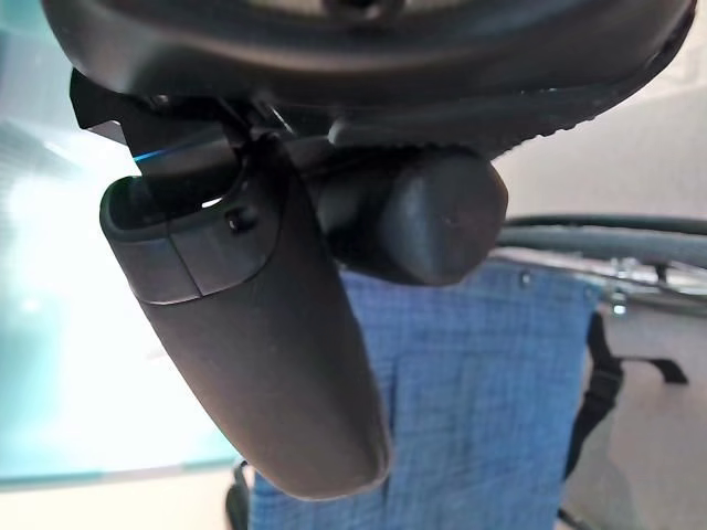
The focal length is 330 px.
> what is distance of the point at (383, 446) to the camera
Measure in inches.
3.8 in.
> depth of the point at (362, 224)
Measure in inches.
3.0 in.
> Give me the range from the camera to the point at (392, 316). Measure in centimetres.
25.2 cm.
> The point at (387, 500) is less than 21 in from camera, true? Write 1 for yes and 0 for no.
1
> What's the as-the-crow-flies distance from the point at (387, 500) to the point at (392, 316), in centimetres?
13.7 cm.
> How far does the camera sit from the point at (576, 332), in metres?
0.374 m.
